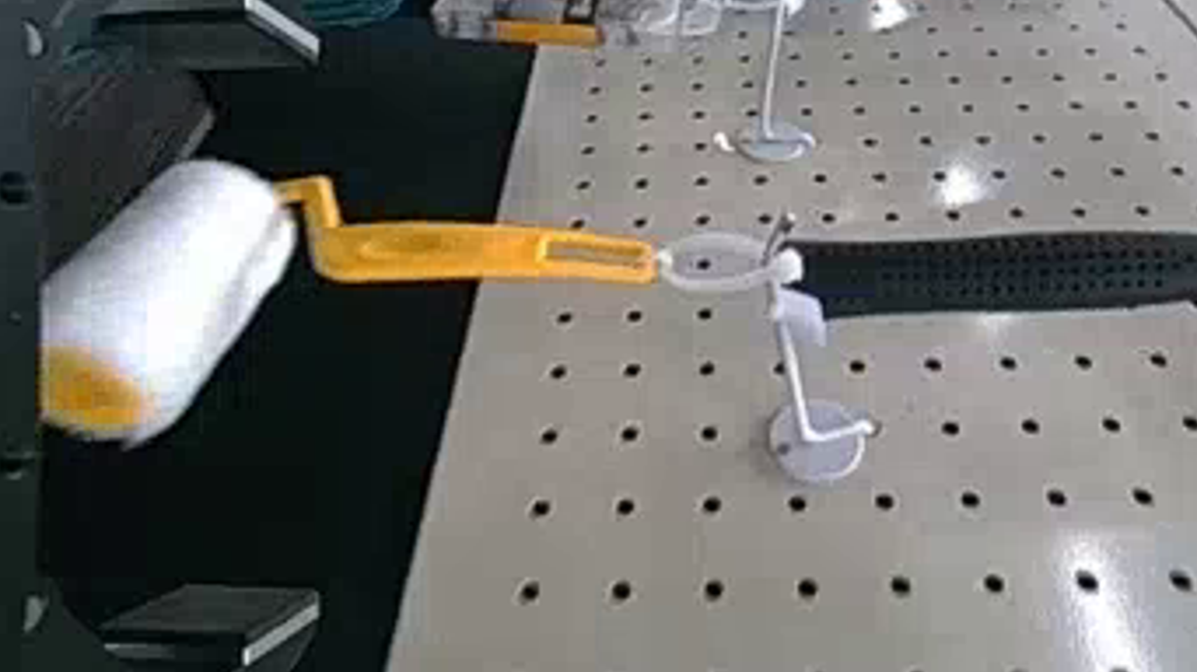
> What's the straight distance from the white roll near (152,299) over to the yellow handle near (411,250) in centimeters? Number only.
6.3
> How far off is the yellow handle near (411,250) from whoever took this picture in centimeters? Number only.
21.1
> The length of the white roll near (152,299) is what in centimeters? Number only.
8.5
